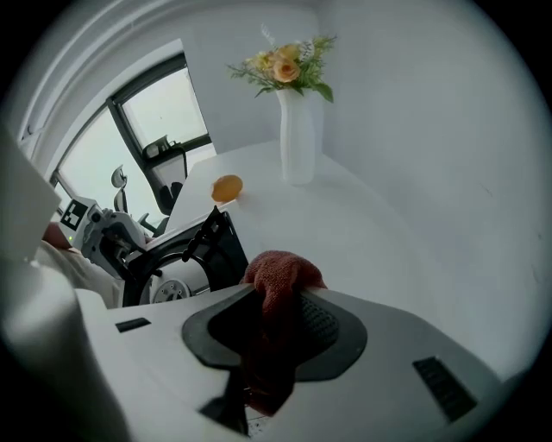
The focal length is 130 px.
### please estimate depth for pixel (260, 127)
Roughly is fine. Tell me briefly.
Somewhere near 100 cm.

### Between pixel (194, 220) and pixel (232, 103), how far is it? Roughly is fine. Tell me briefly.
~112 cm

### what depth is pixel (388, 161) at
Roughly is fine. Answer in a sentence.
Pixel (388, 161) sits about 58 cm away.

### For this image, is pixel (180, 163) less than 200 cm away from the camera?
Yes

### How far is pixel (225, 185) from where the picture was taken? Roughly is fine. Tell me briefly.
33 cm, roughly.

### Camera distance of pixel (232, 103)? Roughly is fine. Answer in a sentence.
It's roughly 80 cm from the lens.

